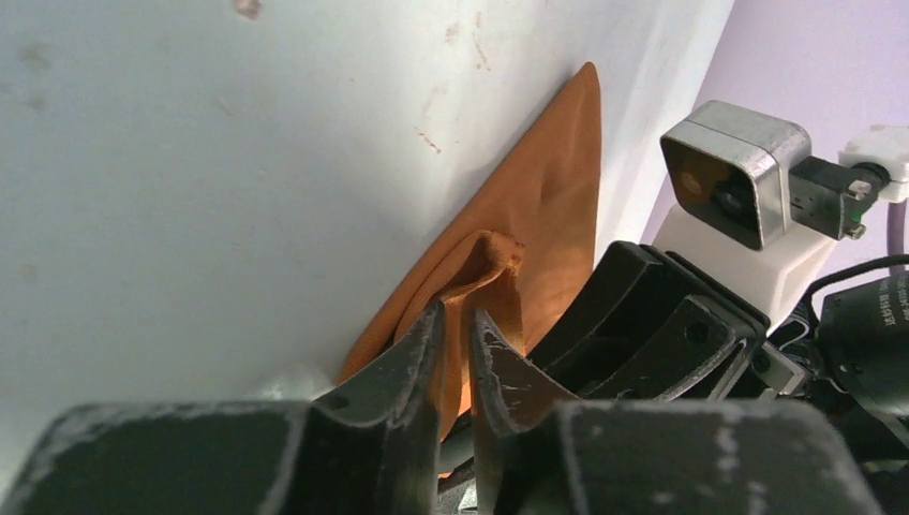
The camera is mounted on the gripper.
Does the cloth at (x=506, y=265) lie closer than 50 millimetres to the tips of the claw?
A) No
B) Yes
B
